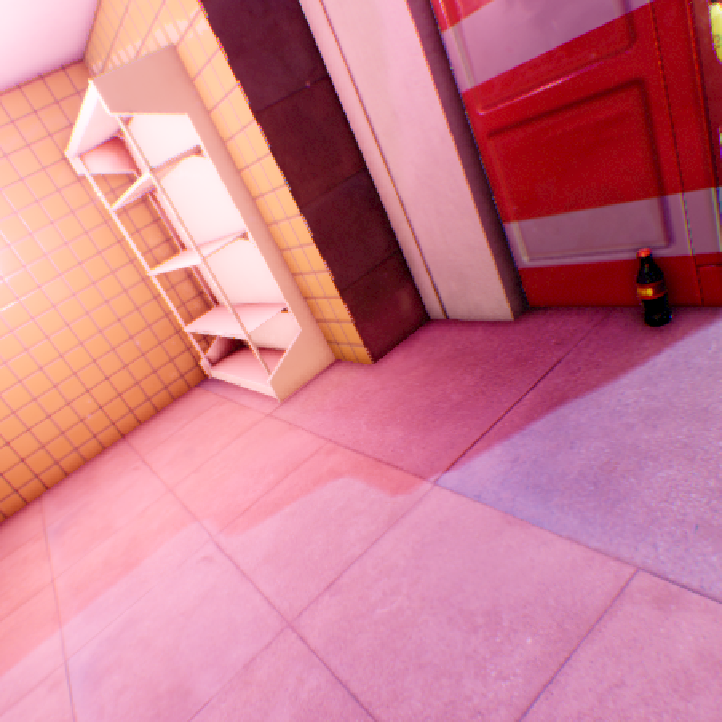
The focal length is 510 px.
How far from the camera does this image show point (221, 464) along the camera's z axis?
2866mm

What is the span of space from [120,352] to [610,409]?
3510 millimetres

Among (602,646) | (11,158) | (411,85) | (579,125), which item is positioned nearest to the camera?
(602,646)

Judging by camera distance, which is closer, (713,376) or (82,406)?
(713,376)

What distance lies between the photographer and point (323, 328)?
3370mm

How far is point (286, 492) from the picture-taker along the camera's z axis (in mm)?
2336

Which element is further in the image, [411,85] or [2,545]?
[2,545]

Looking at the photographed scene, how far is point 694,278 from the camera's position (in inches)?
86.4

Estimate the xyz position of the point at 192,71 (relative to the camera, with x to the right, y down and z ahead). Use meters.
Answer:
(-0.91, -1.53, 2.75)

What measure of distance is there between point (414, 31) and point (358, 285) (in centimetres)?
122

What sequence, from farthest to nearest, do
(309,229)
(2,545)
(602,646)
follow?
1. (2,545)
2. (309,229)
3. (602,646)

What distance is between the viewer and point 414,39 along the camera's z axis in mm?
2357

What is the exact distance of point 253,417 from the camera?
324cm

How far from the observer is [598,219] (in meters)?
2.33

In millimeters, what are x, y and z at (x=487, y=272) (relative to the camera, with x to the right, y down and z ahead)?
(643, -452, 2816)

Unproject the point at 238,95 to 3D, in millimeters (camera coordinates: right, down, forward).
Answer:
(-621, -1305, 2575)

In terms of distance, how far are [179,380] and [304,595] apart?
2974mm

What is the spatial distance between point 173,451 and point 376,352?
5.00 ft

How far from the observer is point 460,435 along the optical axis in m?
2.19

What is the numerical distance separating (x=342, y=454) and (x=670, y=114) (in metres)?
1.78

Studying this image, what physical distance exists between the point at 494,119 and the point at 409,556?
6.20 ft

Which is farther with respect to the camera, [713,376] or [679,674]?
[713,376]

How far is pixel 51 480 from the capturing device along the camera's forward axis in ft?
12.2
